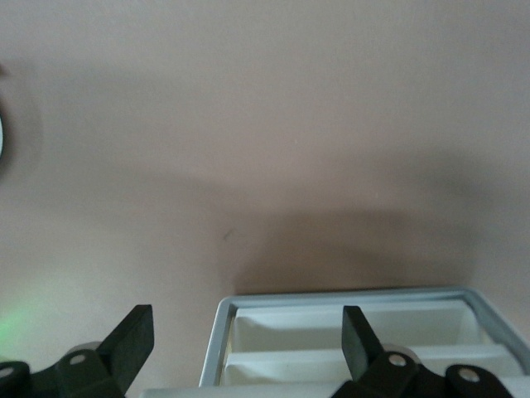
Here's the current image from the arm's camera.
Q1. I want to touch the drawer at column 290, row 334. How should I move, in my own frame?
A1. 35 mm right; 102 mm down; 186 mm forward

